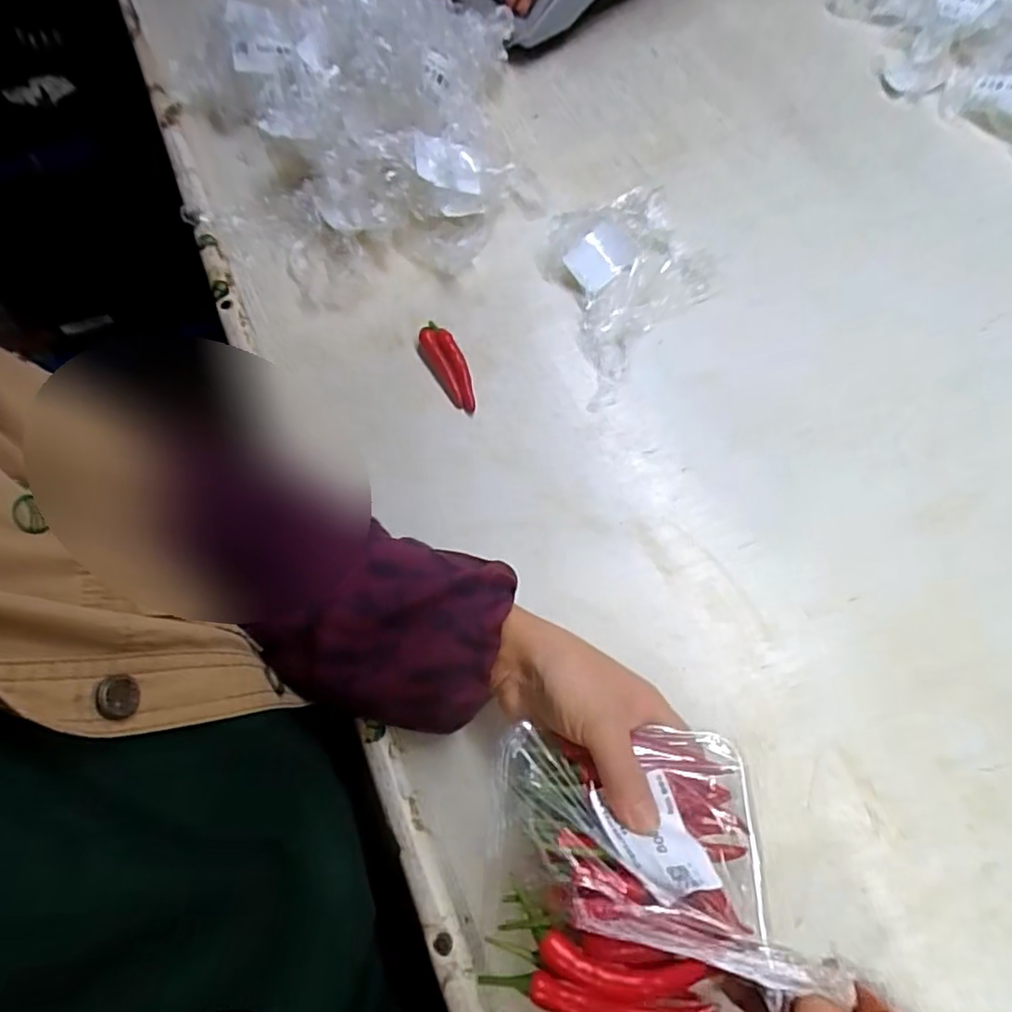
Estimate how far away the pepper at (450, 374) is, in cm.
48.8
